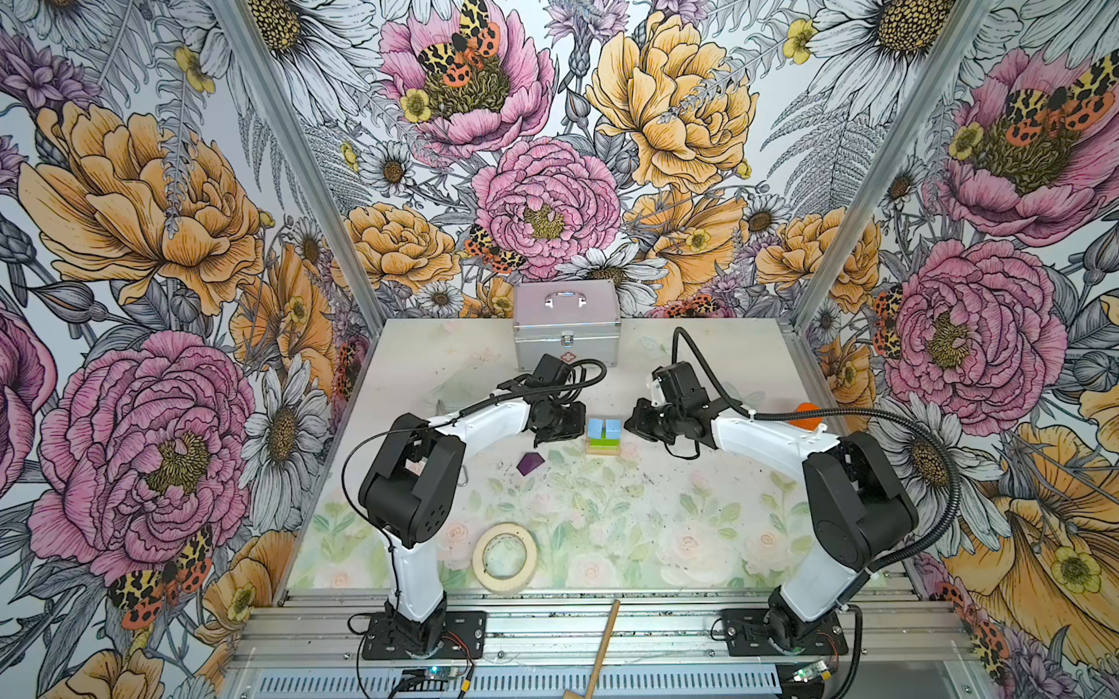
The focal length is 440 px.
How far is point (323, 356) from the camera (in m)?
0.99
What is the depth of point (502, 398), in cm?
66.3
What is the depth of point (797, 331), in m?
1.28
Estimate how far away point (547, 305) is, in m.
1.05
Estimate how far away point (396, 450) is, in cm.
51.7
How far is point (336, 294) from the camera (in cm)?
105.5
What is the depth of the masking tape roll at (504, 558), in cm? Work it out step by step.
True size ≈ 12.0 cm
Edges: (480, 534), (527, 582)
Apparent size = √((527 − 480)² + (582 − 534)²) = 67 px
Distance = focal length × true size ÷ apparent size = 440 × 12.0 ÷ 67 = 78.8 cm
